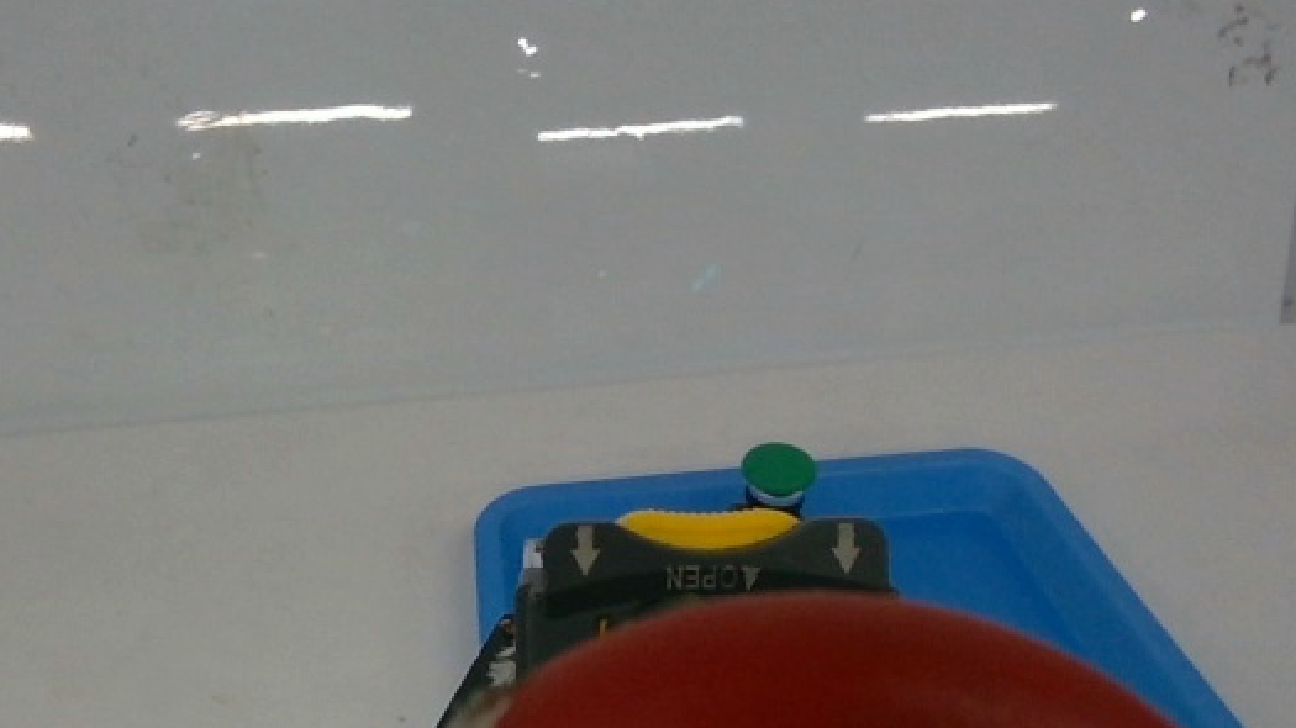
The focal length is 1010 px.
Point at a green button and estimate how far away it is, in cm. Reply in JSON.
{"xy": [778, 470], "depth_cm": 50.5}
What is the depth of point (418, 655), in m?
0.510
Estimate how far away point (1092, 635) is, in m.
0.509
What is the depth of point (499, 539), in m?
0.530
